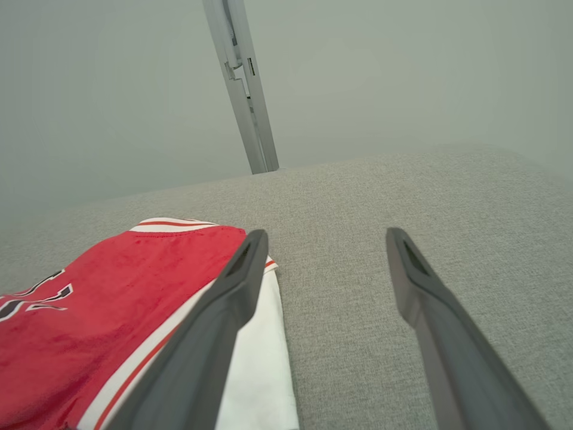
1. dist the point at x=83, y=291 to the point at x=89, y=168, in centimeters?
approx. 66.4cm
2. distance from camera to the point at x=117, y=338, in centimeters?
approx. 20.4cm
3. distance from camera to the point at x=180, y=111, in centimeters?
approx. 70.1cm
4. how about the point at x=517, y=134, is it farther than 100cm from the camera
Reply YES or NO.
NO
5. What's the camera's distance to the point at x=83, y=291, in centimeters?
approx. 23.9cm
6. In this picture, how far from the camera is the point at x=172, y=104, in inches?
approx. 27.3in
